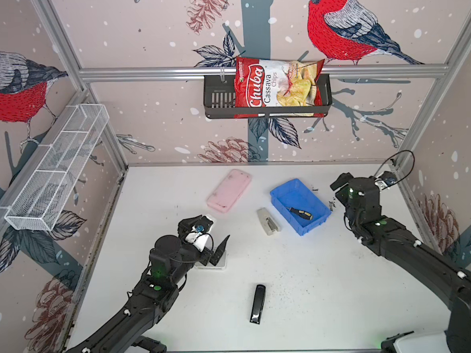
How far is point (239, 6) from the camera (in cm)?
83.0
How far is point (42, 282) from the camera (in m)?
0.813
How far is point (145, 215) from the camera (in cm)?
107.7
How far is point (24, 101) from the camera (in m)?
0.752
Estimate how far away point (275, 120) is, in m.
1.127
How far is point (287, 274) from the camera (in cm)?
92.0
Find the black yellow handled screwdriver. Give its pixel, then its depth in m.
(306, 215), 1.036 m
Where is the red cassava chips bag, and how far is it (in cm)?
(260, 82), 89.1 cm
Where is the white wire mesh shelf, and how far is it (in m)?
(43, 197), 0.725 m
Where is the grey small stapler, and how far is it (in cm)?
(269, 226), 100.2 cm
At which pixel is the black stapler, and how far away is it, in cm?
(256, 315), 81.0 cm
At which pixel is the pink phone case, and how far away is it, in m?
(227, 189), 1.131 m
